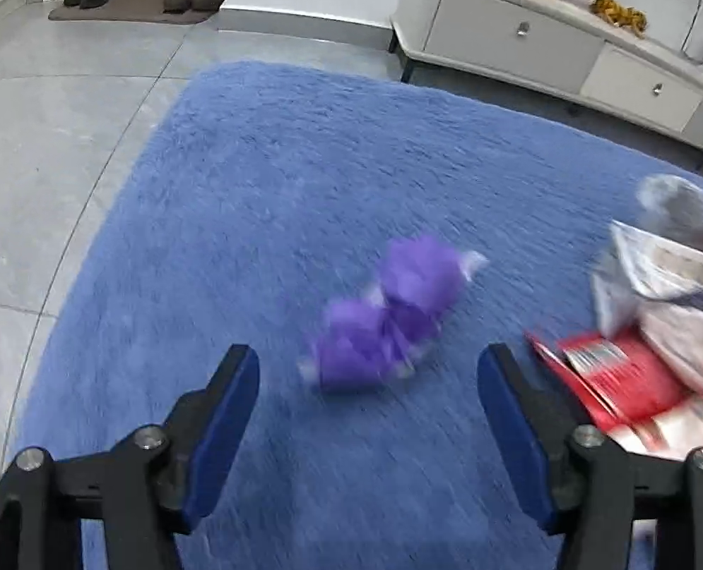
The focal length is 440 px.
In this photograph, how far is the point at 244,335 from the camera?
0.163 m

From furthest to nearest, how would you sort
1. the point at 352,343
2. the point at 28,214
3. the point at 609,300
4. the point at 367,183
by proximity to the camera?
1. the point at 28,214
2. the point at 367,183
3. the point at 609,300
4. the point at 352,343

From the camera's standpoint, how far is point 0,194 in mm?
731

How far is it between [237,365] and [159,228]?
10.6 cm

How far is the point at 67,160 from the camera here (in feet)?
2.720

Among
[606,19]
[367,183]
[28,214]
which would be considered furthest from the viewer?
[606,19]

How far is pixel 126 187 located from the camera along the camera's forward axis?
0.193 metres

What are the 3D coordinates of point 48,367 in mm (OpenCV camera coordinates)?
(-116, 35, 135)

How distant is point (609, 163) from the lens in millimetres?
301

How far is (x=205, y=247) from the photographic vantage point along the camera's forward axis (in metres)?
0.183

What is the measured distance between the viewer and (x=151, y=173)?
201 mm

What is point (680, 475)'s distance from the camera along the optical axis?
0.206 feet

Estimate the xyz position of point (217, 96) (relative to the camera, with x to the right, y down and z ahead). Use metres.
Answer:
(-0.088, -0.119, 0.250)

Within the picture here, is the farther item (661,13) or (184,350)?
(661,13)

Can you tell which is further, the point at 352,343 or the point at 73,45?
the point at 73,45

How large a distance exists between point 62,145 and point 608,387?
1.140 meters

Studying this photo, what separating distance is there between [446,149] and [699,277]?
0.170 m

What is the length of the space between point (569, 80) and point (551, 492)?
4.960 feet

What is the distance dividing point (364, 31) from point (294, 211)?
1.409 m

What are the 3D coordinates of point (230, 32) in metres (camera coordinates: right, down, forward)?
(-0.444, -0.886, 1.313)

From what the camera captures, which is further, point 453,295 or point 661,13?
point 661,13

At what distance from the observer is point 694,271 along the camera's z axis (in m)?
0.165

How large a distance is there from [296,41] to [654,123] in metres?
1.429
